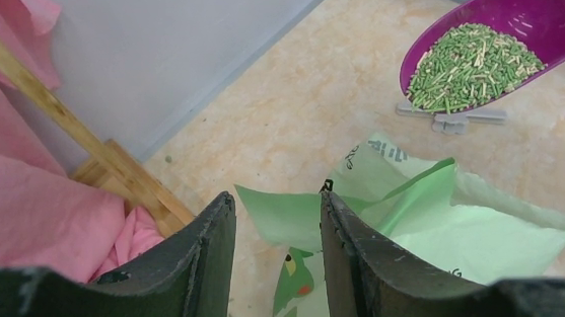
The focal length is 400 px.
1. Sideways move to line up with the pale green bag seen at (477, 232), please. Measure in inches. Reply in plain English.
Best guess: 5.1 inches right.
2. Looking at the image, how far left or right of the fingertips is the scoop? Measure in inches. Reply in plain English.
For the scoop: 6.1 inches right.
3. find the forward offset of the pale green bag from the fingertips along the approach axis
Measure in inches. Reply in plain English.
1.8 inches along the approach axis.
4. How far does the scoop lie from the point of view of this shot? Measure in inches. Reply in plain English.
Looks like 9.1 inches.
